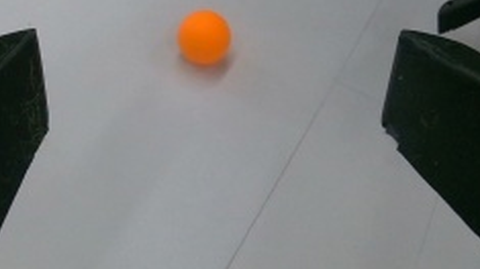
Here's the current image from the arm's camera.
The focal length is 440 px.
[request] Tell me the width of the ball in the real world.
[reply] 3.7 cm
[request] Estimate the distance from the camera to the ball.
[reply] 31.6 cm
